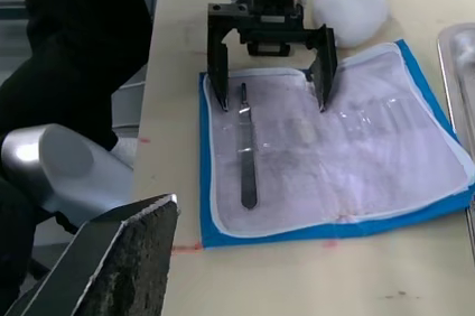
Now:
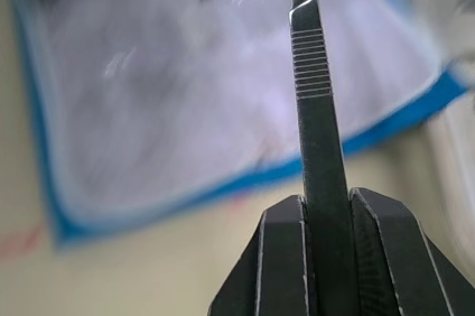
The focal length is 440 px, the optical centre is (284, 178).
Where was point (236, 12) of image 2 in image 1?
[339, 122]
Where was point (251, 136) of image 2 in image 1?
[338, 200]
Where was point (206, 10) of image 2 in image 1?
[320, 119]
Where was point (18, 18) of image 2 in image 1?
[201, 112]
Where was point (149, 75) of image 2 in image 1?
[277, 154]
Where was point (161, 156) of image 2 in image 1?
[278, 204]
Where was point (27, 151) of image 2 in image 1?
[196, 190]
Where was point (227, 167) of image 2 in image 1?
[320, 217]
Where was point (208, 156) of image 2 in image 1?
[308, 209]
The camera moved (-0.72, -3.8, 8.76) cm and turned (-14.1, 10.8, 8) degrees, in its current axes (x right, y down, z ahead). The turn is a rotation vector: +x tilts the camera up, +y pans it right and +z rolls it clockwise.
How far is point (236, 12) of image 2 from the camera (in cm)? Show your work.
Same point in image 1: (339, 122)
Lens distortion: small
With the camera's turn undone = (339, 122) rotated by (14.1, -10.8, -8) degrees = (240, 5)
Shift in y = 5 − 12 = -7 px, too small to triangulate
Depth by eye ≈ 21.9 cm
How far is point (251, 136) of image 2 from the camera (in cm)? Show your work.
Same point in image 1: (338, 200)
Lens distortion: small
With the camera's turn undone = (338, 200) rotated by (14.1, -10.8, -8) degrees = (250, 89)
Shift in y = 89 − 136 = -47 px
Pixels from centre = 89 − 178 = -89 px
Depth = (focal length × move down − pixels from centre × move ahead) ÷ shift = (440 × (-3.8) − (-89) × 8.76) ÷ (-47) = (-1672 − (-779.64)) ÷ (-47) = -892.36 ÷ (-47) = 19.0 cm
